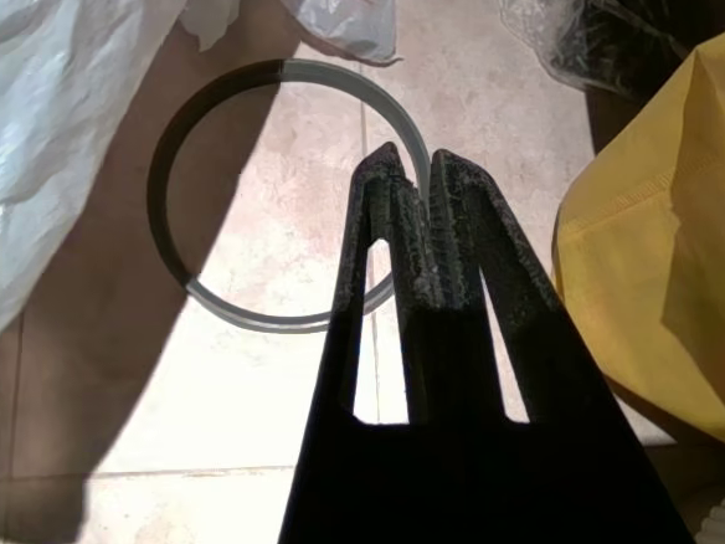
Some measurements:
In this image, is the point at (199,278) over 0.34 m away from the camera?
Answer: Yes.
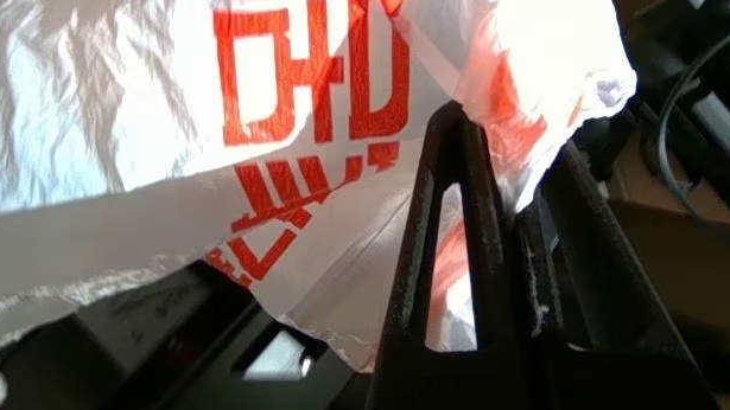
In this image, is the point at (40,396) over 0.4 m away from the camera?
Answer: Yes.
